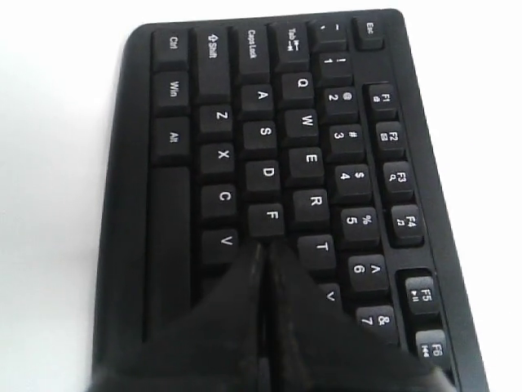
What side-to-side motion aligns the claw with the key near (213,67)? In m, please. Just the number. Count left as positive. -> 0.022
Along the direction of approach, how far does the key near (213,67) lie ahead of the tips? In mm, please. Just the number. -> 92
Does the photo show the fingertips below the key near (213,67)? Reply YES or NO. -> YES
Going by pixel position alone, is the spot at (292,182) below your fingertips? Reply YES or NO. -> NO
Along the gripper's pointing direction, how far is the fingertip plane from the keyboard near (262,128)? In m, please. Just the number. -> 0.072
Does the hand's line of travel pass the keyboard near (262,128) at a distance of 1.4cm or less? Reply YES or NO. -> NO
